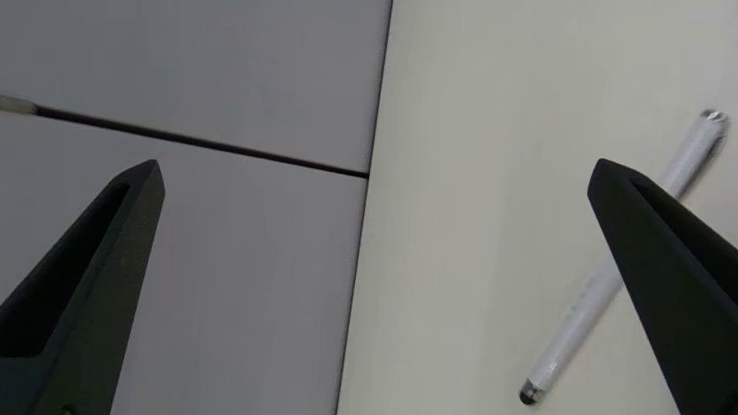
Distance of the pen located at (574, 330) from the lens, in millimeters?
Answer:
251
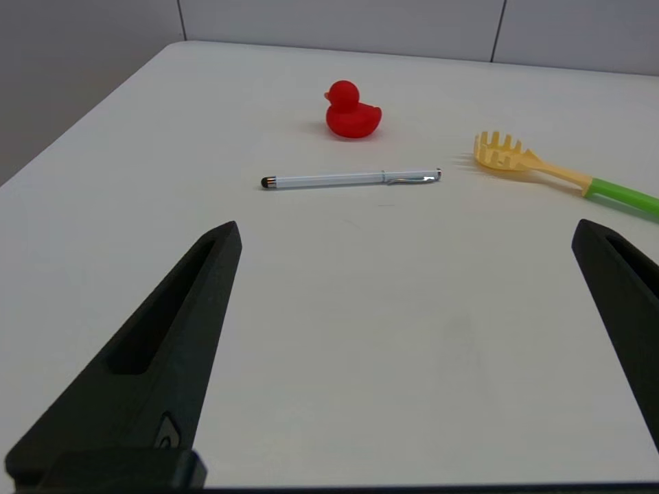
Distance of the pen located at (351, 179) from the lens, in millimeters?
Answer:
342
